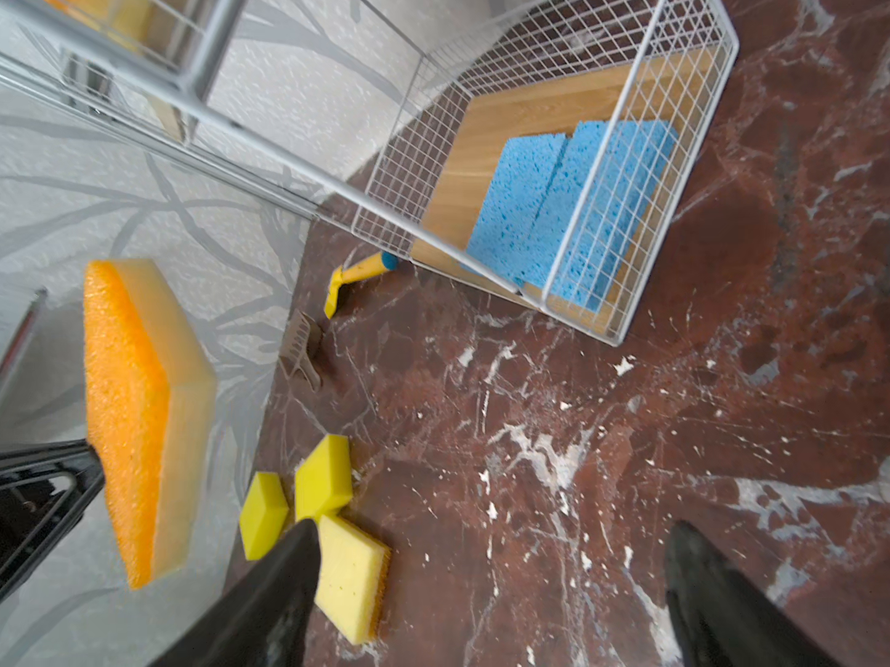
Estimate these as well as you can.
- quick depth q: does the pale yellow sponge near [356, 557] need to go farther from the cam or closer to the cam to get to the orange-faced pale foam sponge near [151, 376]?
- closer
- quick depth q: does the orange-faced pale foam sponge near [151, 376] need to go farther from the cam or closer to the cam to get to the blue sponge near [528, 160]?
- farther
- would sliding the gripper to the right take it further from the blue sponge near [528, 160]?
- no
